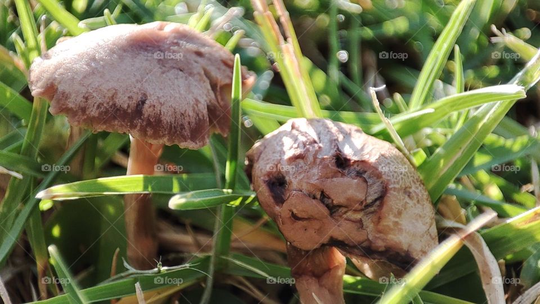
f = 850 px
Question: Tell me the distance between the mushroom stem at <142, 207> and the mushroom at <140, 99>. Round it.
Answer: 2 centimetres.

